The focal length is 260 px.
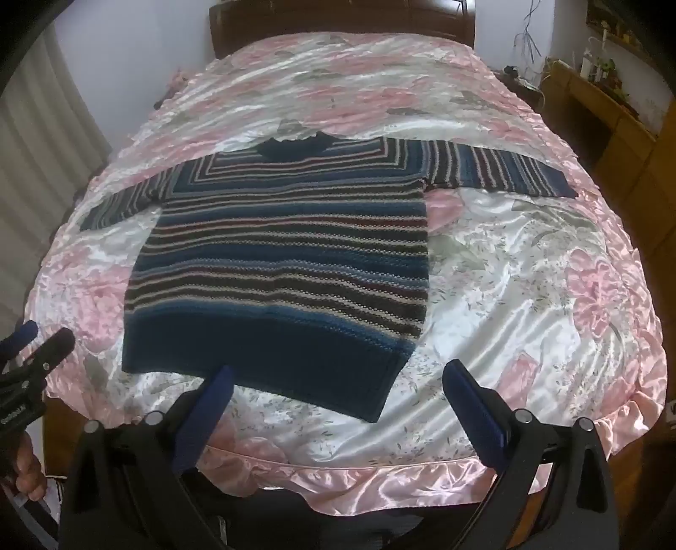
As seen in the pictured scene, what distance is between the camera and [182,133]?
0.66 m

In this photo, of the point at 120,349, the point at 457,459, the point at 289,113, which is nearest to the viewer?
the point at 457,459

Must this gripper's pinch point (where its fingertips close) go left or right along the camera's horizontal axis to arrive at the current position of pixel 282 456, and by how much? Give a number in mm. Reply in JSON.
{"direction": "left", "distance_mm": 65}

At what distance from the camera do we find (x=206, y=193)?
0.47m

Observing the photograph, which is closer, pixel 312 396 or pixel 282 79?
pixel 312 396

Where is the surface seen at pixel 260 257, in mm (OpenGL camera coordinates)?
(-112, 45, -365)

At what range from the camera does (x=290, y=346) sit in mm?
300

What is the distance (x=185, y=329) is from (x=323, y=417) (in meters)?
0.22

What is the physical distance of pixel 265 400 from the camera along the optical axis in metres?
0.28

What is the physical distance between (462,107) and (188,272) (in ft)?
2.71

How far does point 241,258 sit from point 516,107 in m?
1.03

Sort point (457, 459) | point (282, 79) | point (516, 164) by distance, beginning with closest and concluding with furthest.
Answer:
point (457, 459) → point (516, 164) → point (282, 79)

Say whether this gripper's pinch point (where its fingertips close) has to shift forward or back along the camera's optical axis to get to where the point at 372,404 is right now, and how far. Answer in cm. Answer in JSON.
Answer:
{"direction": "forward", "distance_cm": 13.6}

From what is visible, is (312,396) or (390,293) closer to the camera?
(312,396)

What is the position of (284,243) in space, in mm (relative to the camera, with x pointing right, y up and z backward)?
(-77, 65, -373)

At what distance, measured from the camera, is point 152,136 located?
0.69m

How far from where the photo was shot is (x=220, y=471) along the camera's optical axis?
0.25m

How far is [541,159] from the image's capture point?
438mm

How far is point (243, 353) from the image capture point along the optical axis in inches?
11.85

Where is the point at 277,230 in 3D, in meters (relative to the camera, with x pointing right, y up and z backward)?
(-0.093, 0.090, -0.390)

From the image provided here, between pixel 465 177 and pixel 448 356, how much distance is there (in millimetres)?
323

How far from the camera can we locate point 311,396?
27.6cm

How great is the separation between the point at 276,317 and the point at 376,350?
12.8 cm

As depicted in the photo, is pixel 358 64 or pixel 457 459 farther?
pixel 358 64

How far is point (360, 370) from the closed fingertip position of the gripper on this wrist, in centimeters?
16.4

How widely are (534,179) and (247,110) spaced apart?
854 mm

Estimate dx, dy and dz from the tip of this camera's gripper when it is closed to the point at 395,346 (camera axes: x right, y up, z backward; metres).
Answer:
(0.065, -0.030, -0.159)
